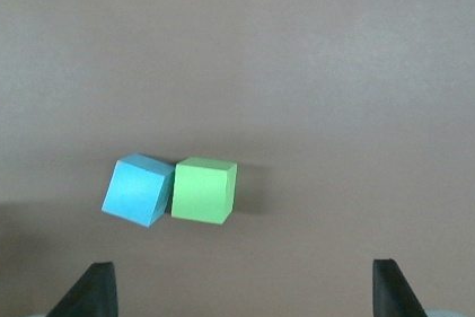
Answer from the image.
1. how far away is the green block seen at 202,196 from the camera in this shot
486 millimetres.
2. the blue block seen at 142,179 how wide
67 millimetres.
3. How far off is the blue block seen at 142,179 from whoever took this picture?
491 millimetres.
